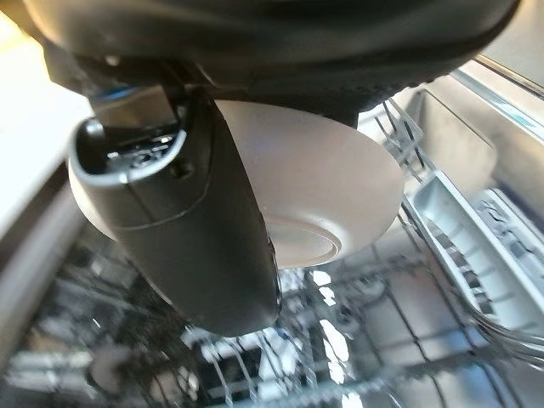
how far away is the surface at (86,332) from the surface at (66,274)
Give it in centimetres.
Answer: 5.8
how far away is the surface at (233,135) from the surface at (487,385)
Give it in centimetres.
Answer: 28.6
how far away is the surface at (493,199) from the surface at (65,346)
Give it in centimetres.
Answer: 42.5
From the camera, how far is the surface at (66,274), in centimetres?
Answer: 22.5
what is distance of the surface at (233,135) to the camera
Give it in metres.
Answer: 0.081
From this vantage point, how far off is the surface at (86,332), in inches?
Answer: 9.3
